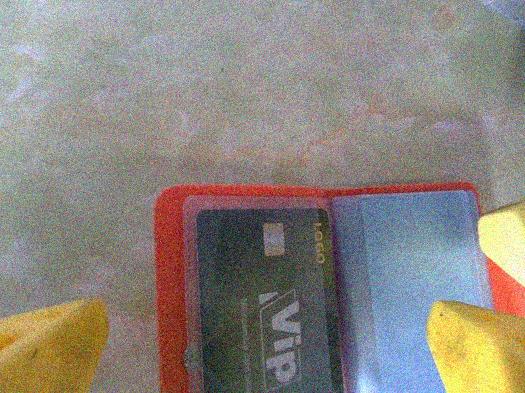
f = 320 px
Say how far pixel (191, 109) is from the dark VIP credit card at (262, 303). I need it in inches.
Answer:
3.4
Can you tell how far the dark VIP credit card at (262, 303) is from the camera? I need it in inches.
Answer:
4.2
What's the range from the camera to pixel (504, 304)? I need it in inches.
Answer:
5.6
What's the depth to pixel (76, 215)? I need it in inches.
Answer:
5.0
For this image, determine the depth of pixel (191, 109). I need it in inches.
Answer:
5.5
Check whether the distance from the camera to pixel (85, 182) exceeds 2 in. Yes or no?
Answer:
yes
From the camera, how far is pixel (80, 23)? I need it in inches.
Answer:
5.4
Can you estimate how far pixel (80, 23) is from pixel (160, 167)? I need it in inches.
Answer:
2.8
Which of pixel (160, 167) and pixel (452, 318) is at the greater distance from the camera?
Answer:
pixel (160, 167)
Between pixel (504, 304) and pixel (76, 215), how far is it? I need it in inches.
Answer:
7.4
